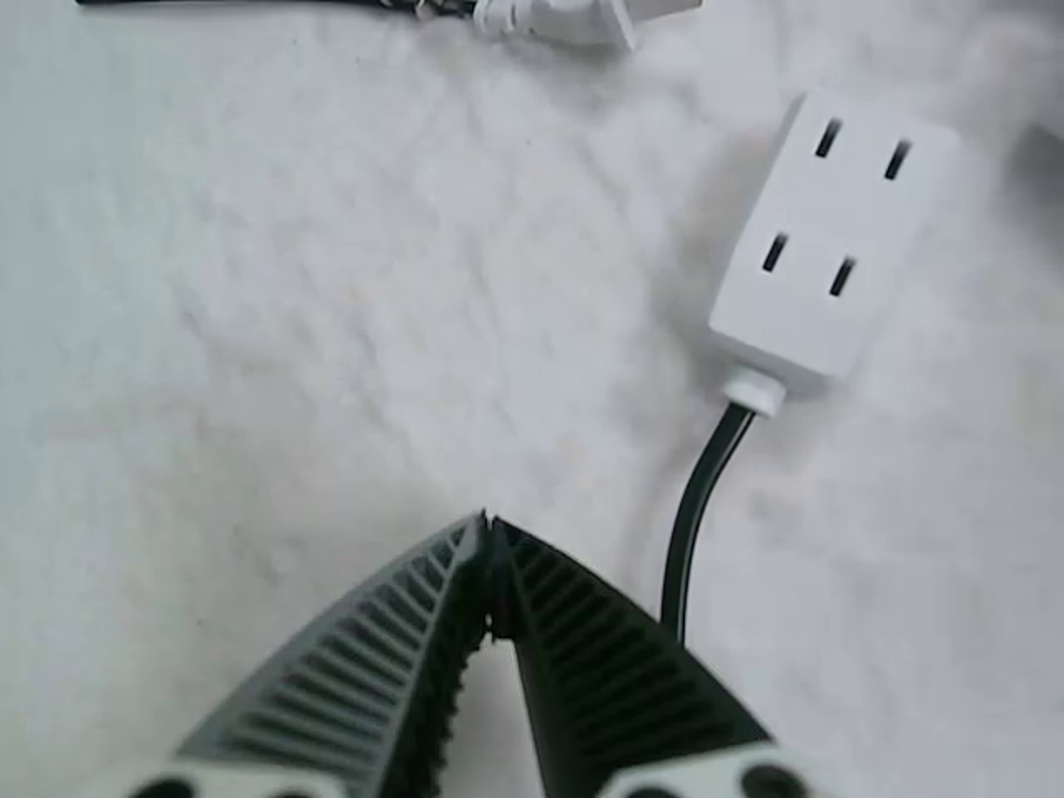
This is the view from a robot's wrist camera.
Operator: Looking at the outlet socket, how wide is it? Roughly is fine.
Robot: Something like 1in.
